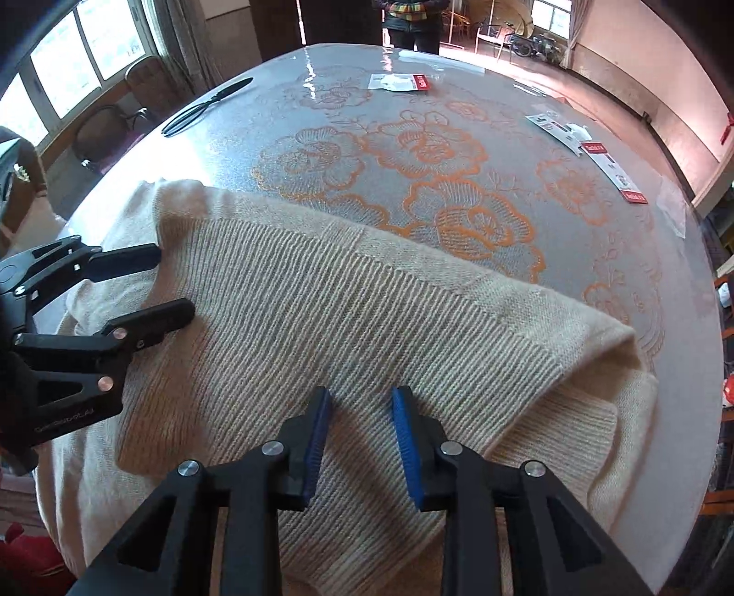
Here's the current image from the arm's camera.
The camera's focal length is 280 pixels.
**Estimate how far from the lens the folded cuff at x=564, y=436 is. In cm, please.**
Depth: 11.4 cm.

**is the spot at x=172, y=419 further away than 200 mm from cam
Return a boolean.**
False

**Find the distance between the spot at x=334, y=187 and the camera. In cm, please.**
Its depth is about 20.4 cm.

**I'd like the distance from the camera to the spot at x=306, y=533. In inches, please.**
3.9 in, roughly.

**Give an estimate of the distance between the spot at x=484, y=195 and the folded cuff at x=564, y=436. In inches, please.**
About 7.3 in apart.

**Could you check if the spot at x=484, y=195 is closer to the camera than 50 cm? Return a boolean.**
True

